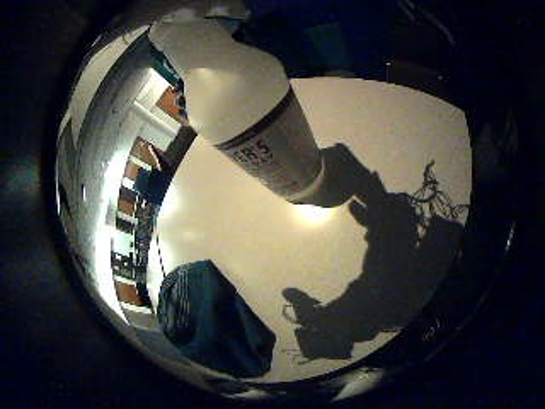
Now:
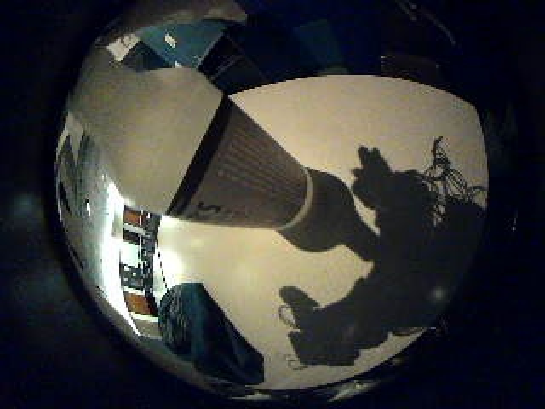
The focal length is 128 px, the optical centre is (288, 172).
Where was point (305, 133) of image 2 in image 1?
[319, 123]
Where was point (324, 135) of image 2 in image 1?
[334, 125]
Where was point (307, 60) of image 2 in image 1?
[314, 60]
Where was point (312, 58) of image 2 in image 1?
[319, 59]
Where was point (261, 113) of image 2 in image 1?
hidden
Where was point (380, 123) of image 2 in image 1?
[378, 119]
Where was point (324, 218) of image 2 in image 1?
[334, 185]
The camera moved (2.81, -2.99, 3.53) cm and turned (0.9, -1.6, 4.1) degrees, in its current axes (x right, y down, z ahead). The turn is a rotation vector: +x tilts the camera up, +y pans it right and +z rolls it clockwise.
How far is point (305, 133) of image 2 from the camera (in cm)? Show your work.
Match in image 1: (319, 123)
Lens distortion: small
Corrected for the turn = (319, 123) rotated by (-0.9, 1.6, -4.1) degrees = (319, 123)
Shift in x = 319 - 305 = 14 px
Pixels from centre = 319 - 288 = 31 px
Depth = (focal length × move right - pixels from centre × move ahead) / shift = (128 × 2.81 - 31 × 3.53) / 14 = (359.68 - 109.43) / 14 = 250.25 / 14 = 17.9 cm
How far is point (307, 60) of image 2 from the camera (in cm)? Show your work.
Match in image 1: (314, 60)
Lens distortion: too large to triangulate
Depth ≈ 98.7 cm
